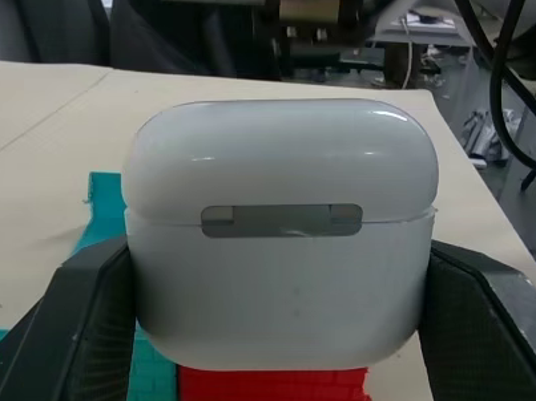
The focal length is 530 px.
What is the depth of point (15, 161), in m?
0.476
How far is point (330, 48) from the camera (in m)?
0.185
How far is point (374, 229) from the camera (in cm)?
8.3
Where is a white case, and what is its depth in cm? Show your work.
Pixel: (261, 287)
Edge pixels: (128, 237), (432, 232)
Apparent size = √((432 − 128)² + (237 − 232)²) = 304 px
Physical size ≈ 5.0 cm
Distance from the camera = focal length × physical size ÷ apparent size = 530 × 5.0 ÷ 304 = 8.7 cm
